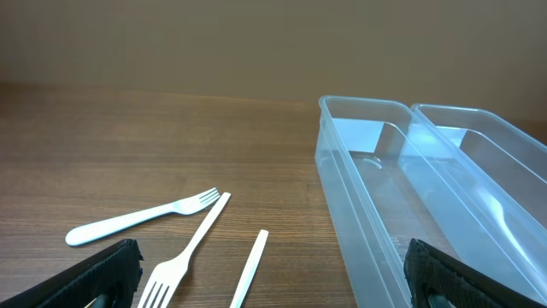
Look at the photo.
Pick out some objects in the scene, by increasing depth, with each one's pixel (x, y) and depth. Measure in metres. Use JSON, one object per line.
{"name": "white plastic fork", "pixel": [163, 281], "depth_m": 0.237}
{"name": "white plastic utensil handle", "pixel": [250, 267], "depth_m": 0.273}
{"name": "white plastic utensil handle", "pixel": [83, 234], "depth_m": 0.279}
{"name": "white plastic fork", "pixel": [85, 233], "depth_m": 0.280}
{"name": "white plastic utensil handle", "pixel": [214, 213], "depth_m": 0.324}
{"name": "clear plastic bin", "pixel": [499, 165], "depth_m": 0.395}
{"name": "clear plastic bin", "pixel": [389, 178], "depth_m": 0.419}

